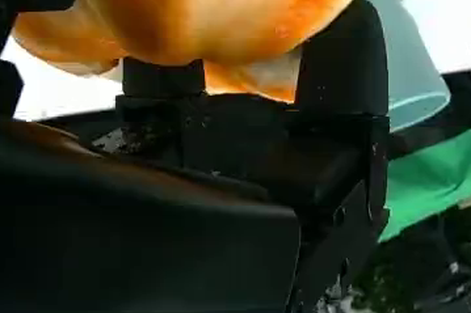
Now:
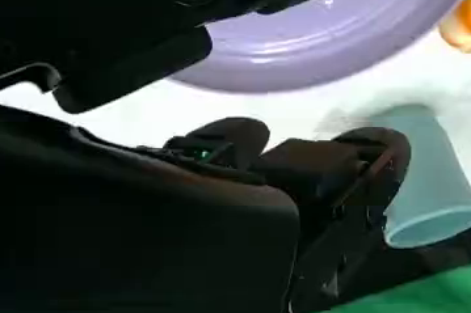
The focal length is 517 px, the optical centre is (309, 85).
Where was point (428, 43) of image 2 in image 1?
out of view
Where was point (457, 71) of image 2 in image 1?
out of view
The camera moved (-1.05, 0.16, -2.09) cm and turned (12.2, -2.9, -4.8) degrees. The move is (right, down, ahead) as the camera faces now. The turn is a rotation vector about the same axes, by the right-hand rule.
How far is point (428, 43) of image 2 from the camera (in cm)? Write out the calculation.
Match in image 1: out of view, so can't triangulate
Estimated depth ≈ 35.0 cm
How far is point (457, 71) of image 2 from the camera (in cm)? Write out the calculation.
Match in image 1: out of view, so can't triangulate
Estimated depth ≈ 38.8 cm
